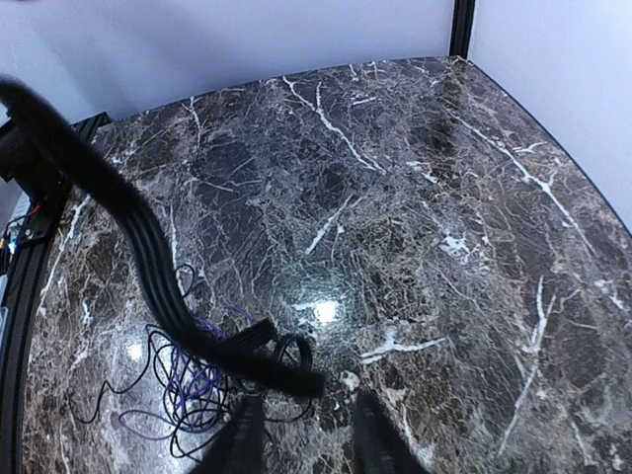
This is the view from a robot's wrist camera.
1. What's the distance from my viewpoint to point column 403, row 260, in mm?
299 mm
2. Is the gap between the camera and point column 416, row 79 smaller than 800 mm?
yes
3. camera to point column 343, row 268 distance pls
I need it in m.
0.300 m
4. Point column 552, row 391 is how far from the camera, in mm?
207 mm
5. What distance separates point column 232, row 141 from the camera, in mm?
429 mm
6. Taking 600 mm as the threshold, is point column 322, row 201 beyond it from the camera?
no
